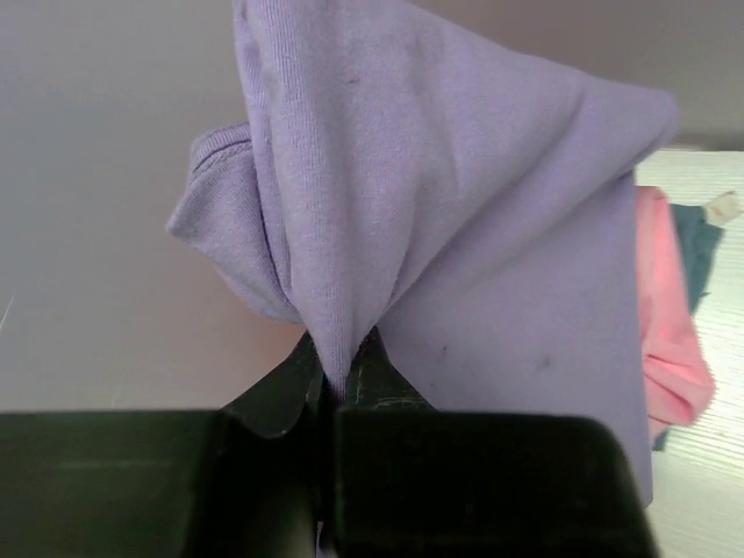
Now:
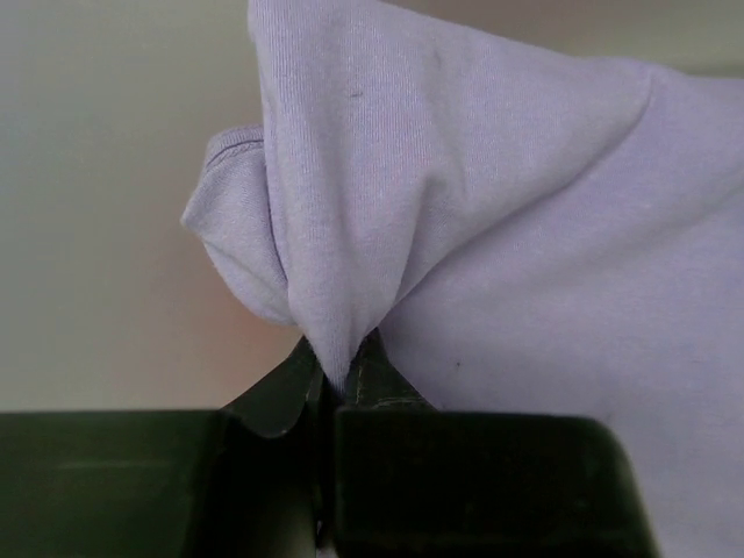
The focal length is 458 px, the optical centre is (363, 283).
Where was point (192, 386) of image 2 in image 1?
[244, 356]
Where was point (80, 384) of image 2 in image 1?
[175, 343]
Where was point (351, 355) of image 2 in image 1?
on the gripper
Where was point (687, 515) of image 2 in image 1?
hidden
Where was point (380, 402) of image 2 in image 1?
on the gripper
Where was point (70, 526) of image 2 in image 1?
on the gripper
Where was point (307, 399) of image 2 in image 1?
on the gripper
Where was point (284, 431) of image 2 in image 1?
on the gripper
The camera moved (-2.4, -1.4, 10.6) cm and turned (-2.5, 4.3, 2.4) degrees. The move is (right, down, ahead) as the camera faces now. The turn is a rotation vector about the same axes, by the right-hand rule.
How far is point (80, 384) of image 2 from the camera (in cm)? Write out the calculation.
In image 1: (175, 343)
Lens distortion: small
Without the rotation = (175, 343) rotated by (2.5, -4.3, -2.4) degrees = (137, 333)
Parallax in x = 137 - 80 = 57 px
Pixels from centre = 137 - 363 = -226 px
Depth = (focal length * move right - pixels from centre * move ahead) / parallax = (458 * (-2.4) - (-226) * 10.6) / 57 = (-1099.2 - (-2395.6)) / 57 = 1296.4 / 57 = 22.7 cm
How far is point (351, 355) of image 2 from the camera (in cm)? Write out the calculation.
In image 1: it moves with the camera, so can't triangulate
Estimated depth ≈ 11.2 cm
